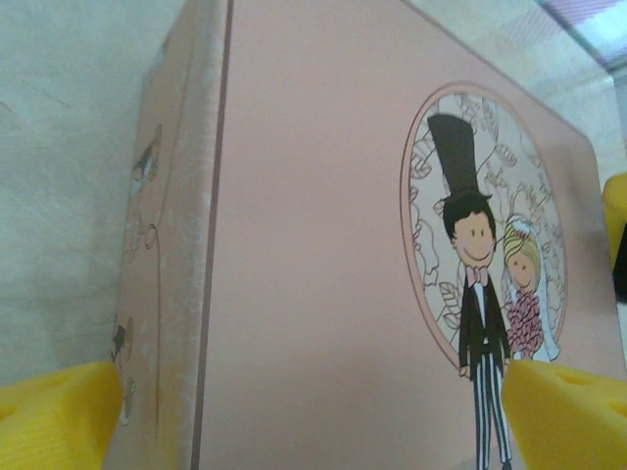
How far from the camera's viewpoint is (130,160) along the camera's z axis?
152 millimetres

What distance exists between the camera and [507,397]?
92 mm

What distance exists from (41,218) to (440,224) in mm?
135

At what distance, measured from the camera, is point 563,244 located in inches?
7.07

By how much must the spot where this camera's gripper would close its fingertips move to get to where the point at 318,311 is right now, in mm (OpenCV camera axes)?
(2, -18, -4)

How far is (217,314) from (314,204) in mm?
36

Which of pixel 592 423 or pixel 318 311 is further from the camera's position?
pixel 318 311

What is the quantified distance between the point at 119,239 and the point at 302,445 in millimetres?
105

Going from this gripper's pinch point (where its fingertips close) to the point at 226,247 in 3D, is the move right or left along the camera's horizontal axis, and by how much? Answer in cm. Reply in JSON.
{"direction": "left", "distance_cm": 1.7}

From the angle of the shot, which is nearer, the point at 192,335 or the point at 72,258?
the point at 192,335

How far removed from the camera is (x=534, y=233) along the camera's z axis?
6.41 inches

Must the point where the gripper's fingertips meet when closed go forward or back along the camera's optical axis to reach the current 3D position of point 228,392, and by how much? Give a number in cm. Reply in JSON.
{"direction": "back", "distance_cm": 2.0}

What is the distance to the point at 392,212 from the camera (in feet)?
0.362

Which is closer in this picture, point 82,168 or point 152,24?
point 82,168

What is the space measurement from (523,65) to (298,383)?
45.2cm

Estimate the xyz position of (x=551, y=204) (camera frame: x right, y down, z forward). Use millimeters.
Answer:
(114, -15, 178)

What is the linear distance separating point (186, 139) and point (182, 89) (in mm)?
18

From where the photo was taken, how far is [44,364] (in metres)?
0.126

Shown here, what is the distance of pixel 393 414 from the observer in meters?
0.098

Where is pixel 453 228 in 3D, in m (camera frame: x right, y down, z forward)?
(0.048, -0.003, 0.127)

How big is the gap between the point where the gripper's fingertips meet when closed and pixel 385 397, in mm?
20

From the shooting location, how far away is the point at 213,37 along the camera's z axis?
0.282ft

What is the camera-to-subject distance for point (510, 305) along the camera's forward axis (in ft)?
0.466

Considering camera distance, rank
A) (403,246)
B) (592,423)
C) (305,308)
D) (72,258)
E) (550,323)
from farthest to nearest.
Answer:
1. (550,323)
2. (72,258)
3. (403,246)
4. (305,308)
5. (592,423)

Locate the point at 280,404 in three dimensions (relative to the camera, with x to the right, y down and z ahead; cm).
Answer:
(-0.6, 3.5, 7.9)

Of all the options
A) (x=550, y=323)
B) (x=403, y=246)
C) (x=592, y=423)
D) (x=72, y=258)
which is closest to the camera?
(x=592, y=423)

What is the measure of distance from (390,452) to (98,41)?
0.177 metres
